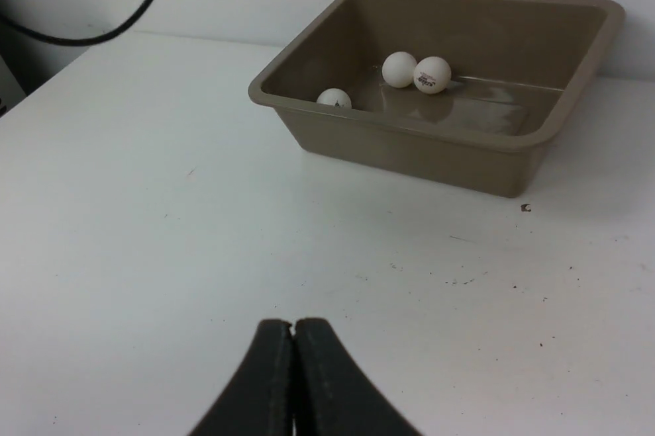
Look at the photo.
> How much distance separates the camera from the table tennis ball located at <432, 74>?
65.8 centimetres or so.
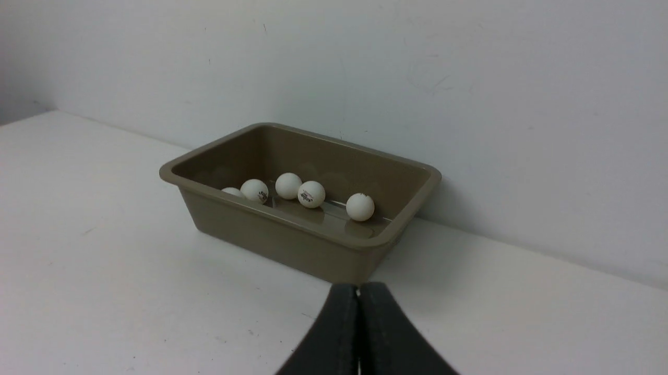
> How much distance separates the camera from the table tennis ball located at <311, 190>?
67.7 centimetres or so.
